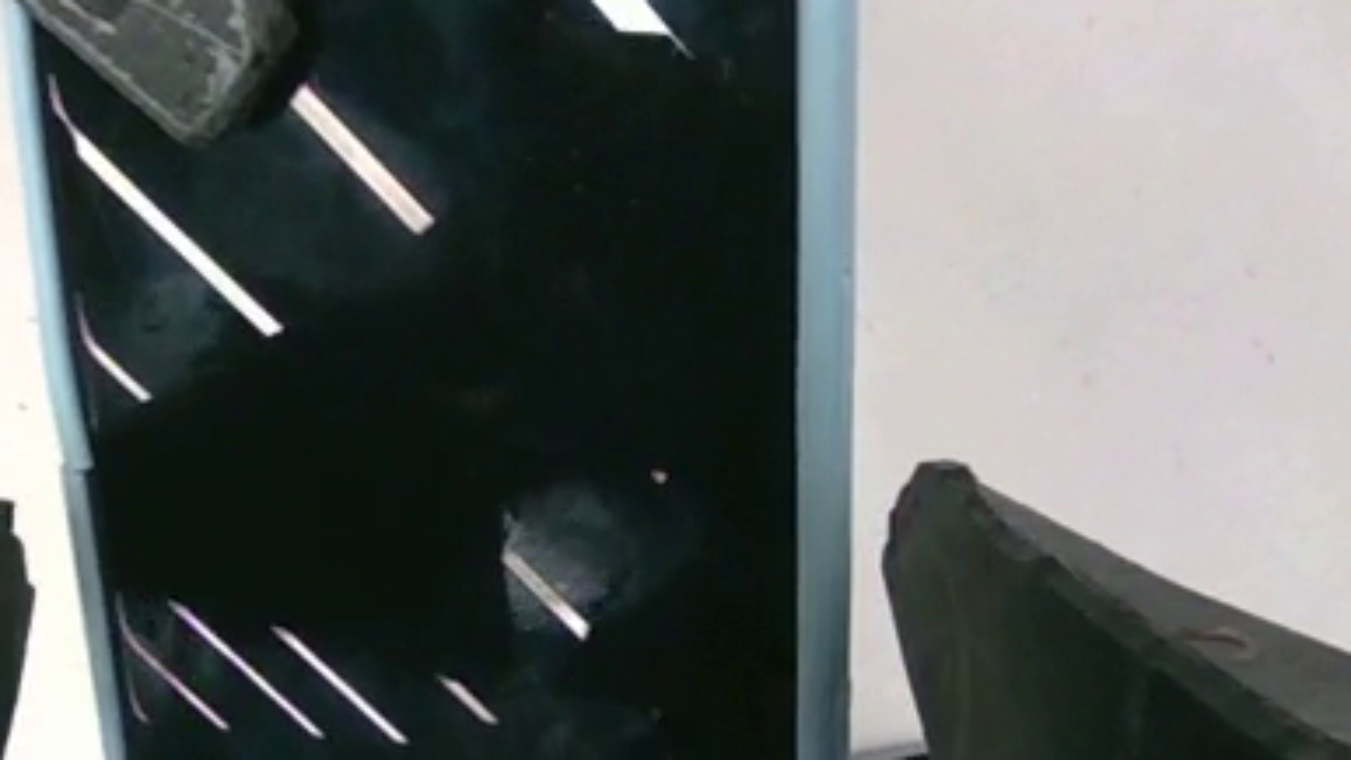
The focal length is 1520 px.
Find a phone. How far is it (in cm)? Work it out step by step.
Pixel: (446, 320)
Edges: (57, 399), (848, 399)
Apparent size = 848 - 57 = 791 px
True size ≈ 7.6 cm
Distance = focal length × true size / apparent size = 1520 × 7.6 / 791 = 14.6 cm
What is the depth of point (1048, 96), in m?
0.43
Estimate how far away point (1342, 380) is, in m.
0.40
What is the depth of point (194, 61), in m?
0.13
